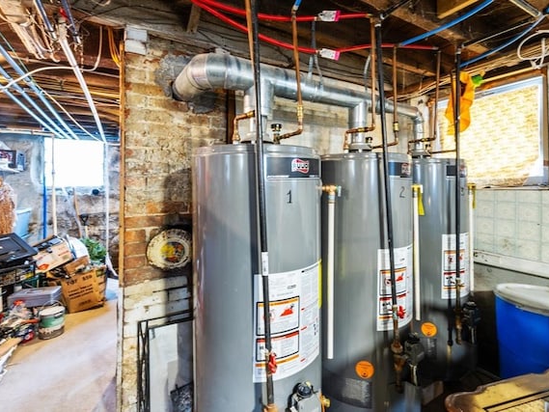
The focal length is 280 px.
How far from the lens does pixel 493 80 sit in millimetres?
2222

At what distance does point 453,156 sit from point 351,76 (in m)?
1.20

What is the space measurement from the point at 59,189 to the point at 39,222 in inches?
26.0

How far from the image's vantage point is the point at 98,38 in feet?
6.00

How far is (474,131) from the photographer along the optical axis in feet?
7.77

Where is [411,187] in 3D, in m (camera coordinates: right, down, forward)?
(0.80, -0.11, 1.63)

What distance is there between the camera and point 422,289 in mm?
1868

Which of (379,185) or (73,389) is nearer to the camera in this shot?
(379,185)

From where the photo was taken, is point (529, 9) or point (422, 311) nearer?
point (529, 9)

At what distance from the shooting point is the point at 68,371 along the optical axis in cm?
241

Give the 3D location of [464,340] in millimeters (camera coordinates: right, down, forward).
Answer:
(1311, 924, 1925)

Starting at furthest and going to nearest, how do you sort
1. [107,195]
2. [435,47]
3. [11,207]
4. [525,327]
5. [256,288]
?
[107,195] → [11,207] → [435,47] → [525,327] → [256,288]

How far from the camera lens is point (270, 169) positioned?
1.05 metres

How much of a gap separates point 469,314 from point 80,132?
20.6 feet

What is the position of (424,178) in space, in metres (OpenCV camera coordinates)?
(1.01, -0.19, 1.88)

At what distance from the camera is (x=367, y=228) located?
1.46 m

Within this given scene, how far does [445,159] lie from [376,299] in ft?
3.66

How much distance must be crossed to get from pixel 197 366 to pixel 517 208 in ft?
7.81

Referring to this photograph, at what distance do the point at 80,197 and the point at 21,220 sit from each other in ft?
3.17

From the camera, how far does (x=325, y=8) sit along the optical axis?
1.77 metres

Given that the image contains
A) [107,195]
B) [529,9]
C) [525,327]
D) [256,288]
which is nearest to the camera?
[256,288]

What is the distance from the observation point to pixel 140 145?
1530mm

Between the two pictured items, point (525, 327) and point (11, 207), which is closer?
point (525, 327)
